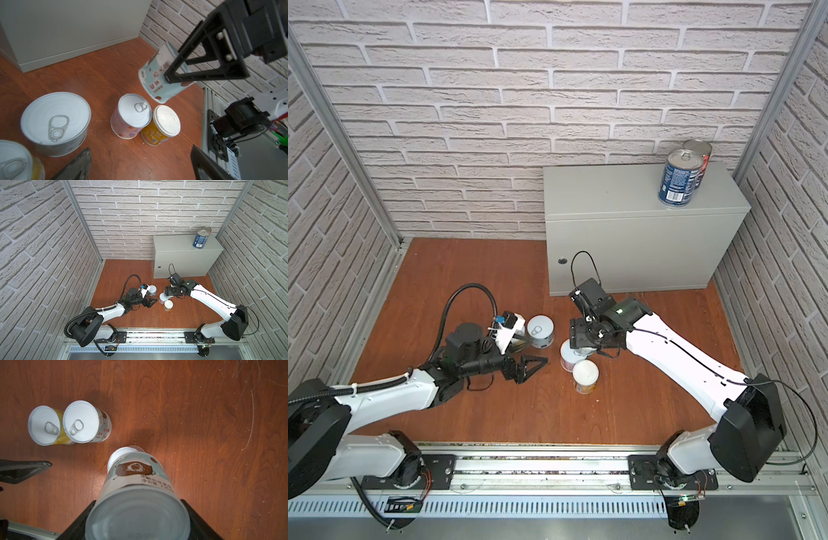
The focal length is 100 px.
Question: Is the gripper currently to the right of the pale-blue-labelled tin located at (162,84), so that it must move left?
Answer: Nope.

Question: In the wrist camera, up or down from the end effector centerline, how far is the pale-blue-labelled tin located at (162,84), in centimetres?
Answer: Up: 3.3 cm.

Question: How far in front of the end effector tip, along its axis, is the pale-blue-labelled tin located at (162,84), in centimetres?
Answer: ~7.6 cm.

